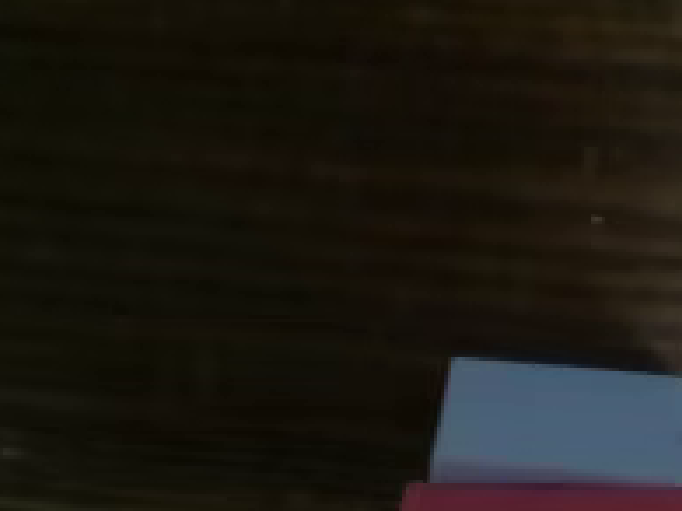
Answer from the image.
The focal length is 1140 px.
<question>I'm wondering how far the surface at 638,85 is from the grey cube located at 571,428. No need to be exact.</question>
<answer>4 centimetres</answer>
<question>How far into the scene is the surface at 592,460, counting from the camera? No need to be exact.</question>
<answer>10 centimetres</answer>
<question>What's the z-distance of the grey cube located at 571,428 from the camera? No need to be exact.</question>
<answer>11 centimetres</answer>
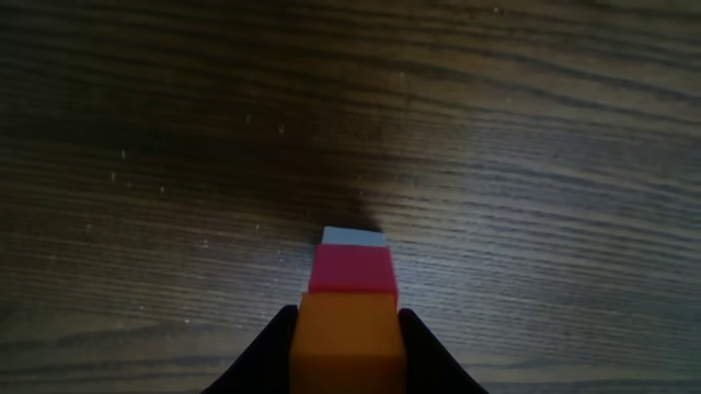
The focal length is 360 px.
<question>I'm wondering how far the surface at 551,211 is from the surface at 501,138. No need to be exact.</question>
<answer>4 centimetres</answer>
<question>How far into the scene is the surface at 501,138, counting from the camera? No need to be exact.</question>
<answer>14 centimetres</answer>
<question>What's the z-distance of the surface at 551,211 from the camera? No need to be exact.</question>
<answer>15 centimetres</answer>
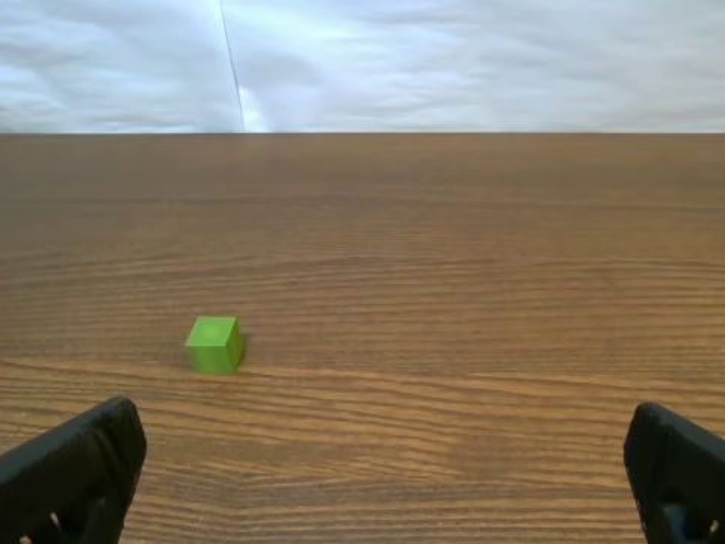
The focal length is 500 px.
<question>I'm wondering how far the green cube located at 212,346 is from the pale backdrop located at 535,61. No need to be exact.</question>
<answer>48 centimetres</answer>
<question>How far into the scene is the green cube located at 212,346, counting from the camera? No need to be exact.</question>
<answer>32 centimetres</answer>
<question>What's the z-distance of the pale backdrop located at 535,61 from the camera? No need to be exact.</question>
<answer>56 centimetres</answer>
